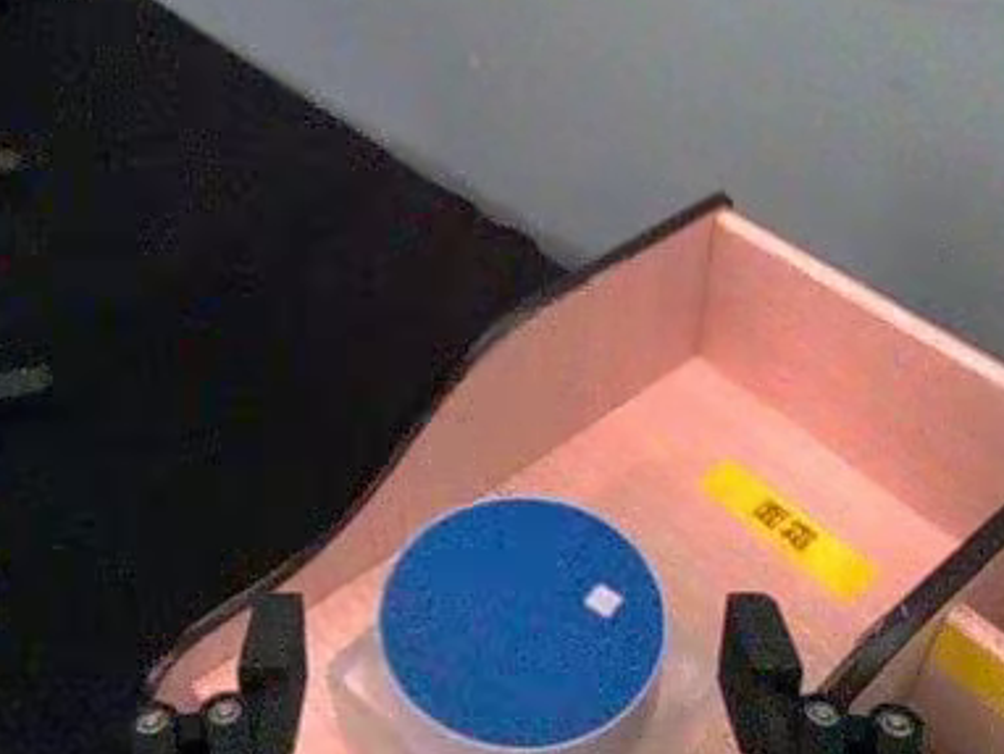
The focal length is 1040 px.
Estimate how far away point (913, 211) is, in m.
0.33
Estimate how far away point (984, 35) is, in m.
0.29
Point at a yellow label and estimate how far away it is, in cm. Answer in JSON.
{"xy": [755, 505], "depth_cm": 27.3}
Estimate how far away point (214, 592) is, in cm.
35.9
